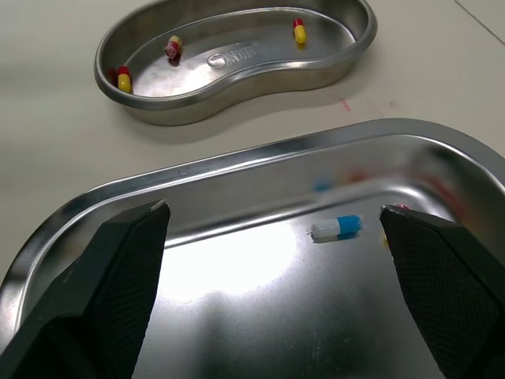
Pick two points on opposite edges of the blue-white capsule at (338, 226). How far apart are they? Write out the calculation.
Actual span ≈ 2.4 cm
Endpoints: (311, 231), (361, 222)
Span in pixels = √((361 - 311)² + (231 - 222)²) = 51 px
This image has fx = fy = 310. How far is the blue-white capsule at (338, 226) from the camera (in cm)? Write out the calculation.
Distance = focal length · actual span / span in pixels = 310 · 2.4 / 51 = 14.6 cm
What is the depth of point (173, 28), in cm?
23.3
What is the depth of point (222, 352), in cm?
12.4
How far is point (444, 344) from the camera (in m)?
0.069
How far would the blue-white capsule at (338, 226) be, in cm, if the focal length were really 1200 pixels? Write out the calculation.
Distance = focal length · actual span / span in pixels = 1200 · 2.4 / 51 = 56.5 cm
